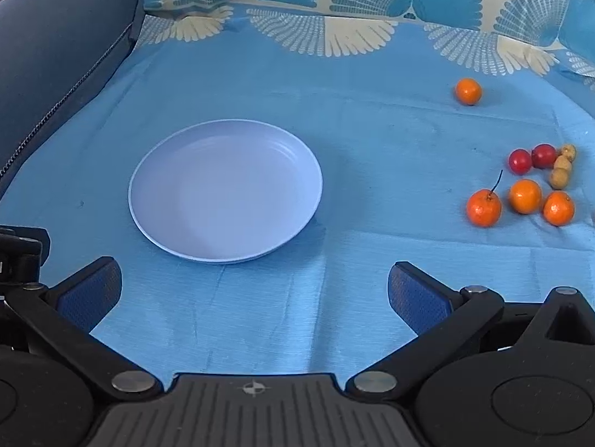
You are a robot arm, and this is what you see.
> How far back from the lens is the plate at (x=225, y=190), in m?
0.426 meters
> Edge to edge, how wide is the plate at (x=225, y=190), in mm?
194 millimeters
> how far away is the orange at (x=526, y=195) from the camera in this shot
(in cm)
36.5 centimeters
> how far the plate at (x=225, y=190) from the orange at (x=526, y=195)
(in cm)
32.3 centimeters
